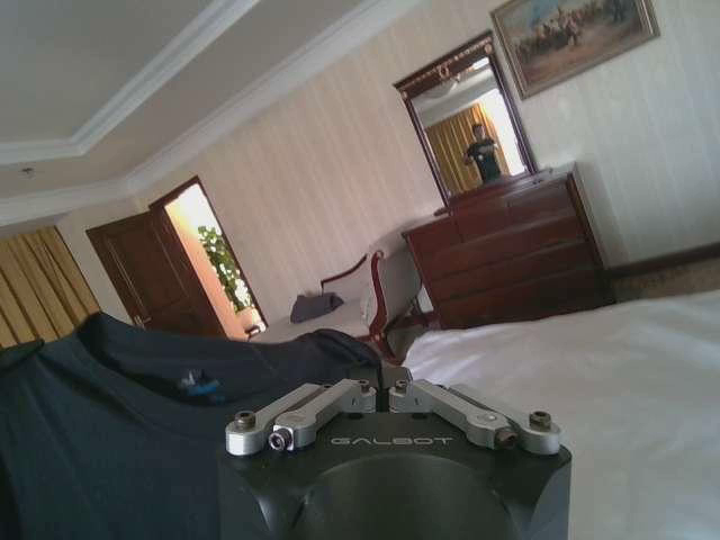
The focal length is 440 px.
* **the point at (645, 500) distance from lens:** 67.4 cm.
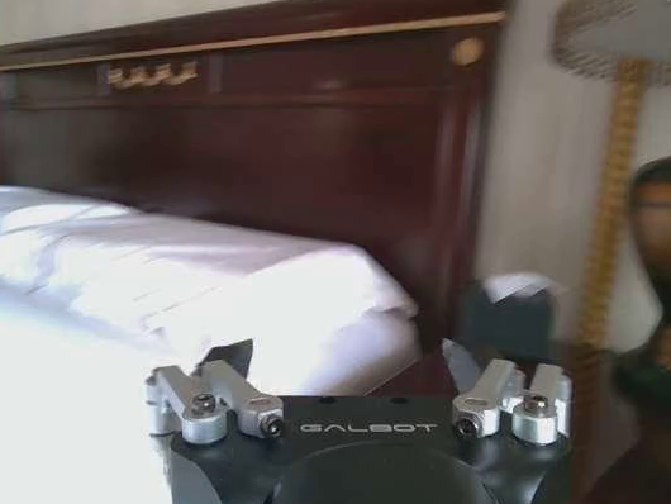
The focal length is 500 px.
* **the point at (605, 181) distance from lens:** 79.4 cm.
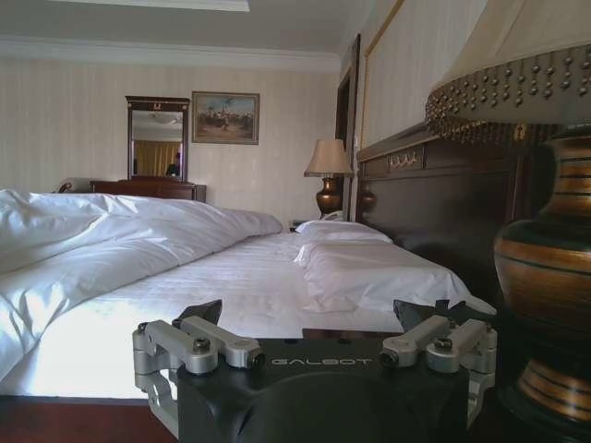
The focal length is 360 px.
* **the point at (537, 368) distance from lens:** 47.0 cm.
